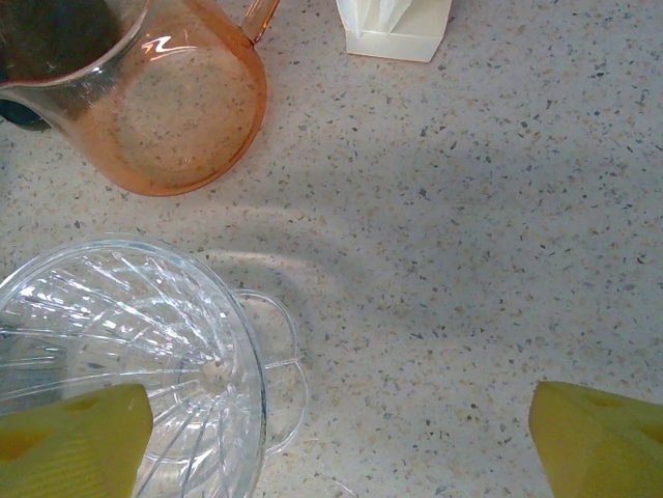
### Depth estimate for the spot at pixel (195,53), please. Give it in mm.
234 millimeters

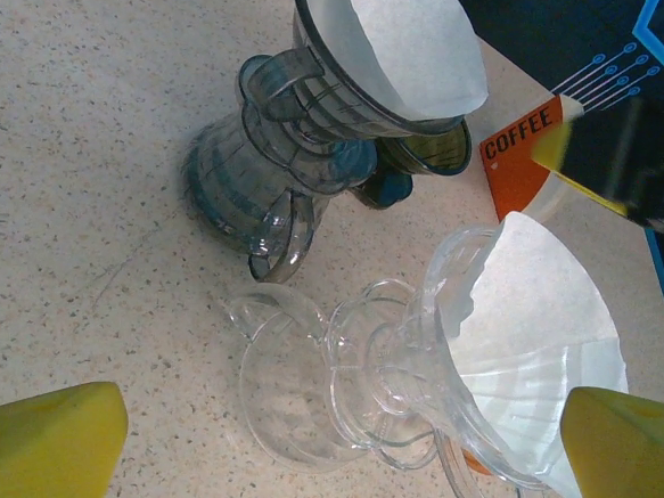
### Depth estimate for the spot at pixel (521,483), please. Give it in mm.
149 millimeters

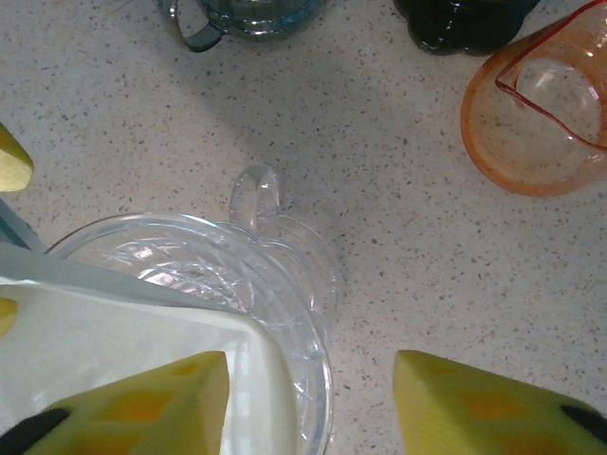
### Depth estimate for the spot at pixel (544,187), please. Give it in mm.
250 millimeters

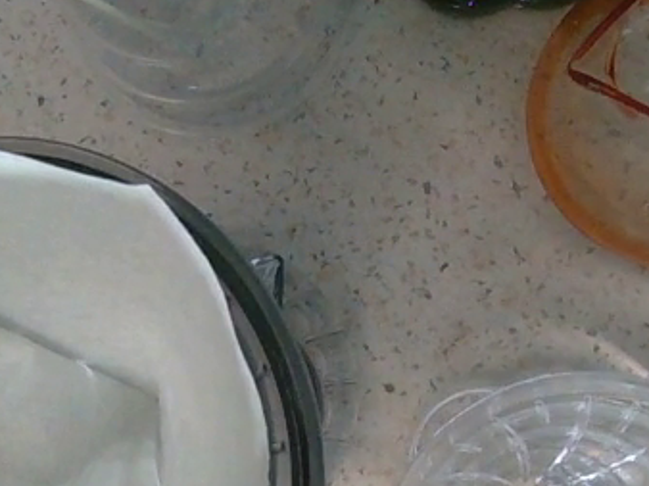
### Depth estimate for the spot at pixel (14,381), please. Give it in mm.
143 millimeters

